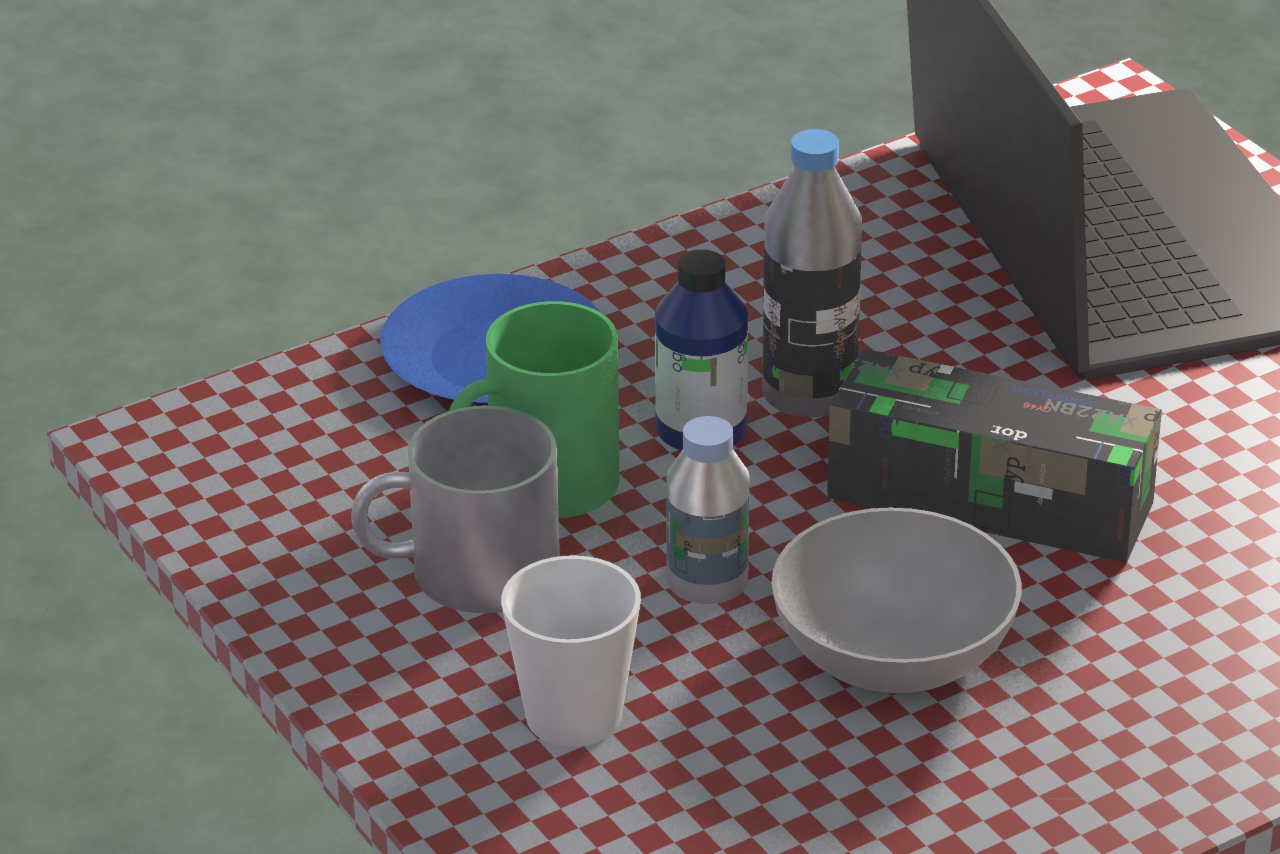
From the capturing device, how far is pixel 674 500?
2.230 metres

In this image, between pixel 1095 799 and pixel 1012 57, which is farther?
pixel 1012 57

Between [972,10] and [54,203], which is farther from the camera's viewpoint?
[54,203]

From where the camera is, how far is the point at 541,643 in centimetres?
210.1

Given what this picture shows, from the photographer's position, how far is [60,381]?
362.8 cm

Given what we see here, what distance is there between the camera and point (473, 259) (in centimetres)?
379.9

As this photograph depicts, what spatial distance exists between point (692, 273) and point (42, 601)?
1.197 metres

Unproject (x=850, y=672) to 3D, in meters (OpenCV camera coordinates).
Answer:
(0.122, 0.142, 2.151)

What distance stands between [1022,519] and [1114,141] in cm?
46.7

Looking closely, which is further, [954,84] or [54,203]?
[54,203]

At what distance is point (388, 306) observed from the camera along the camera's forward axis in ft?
12.238

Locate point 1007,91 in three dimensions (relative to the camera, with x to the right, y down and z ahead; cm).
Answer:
(24.2, -22.1, 244.0)

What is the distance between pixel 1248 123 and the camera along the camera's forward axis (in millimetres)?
4003

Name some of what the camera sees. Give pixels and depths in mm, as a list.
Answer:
- laptop (1143, 193): 2614 mm

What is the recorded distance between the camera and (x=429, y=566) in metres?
2.255

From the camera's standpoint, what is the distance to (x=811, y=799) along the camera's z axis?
211.8cm

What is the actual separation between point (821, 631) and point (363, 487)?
0.290 m

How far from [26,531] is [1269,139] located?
55.73 inches
